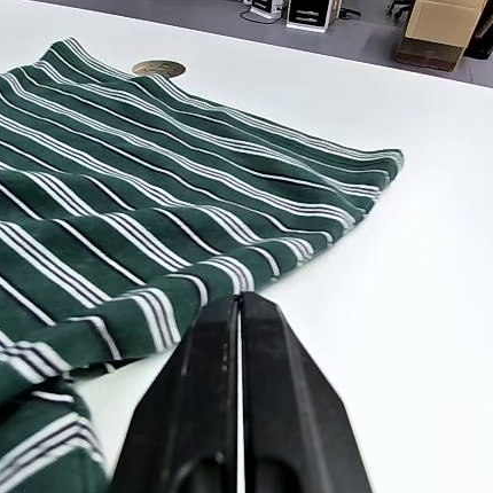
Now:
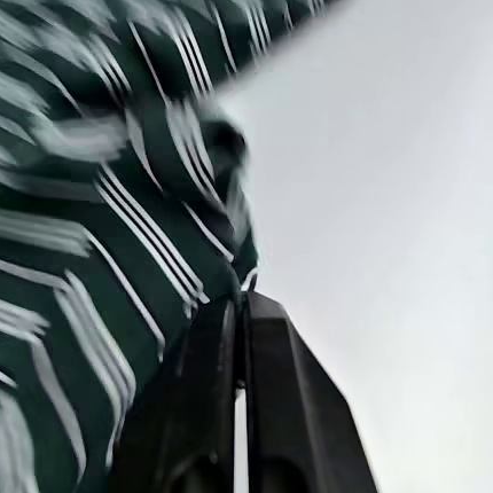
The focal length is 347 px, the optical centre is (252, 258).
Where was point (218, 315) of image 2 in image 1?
on the gripper
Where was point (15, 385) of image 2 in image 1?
out of view
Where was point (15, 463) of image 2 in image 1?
out of view
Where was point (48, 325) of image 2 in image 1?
out of view
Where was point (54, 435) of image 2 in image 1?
out of view
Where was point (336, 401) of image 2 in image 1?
on the gripper
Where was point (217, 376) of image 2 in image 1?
on the gripper
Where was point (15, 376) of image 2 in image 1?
out of view
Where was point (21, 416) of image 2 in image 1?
out of view
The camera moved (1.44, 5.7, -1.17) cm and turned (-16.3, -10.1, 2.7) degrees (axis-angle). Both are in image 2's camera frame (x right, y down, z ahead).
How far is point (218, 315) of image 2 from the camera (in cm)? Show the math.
Match in image 1: it moves with the camera, so can't triangulate
Depth ~ 7.9 cm
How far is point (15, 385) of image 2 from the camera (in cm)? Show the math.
Match in image 1: out of view, so can't triangulate
Depth ~ 13.0 cm
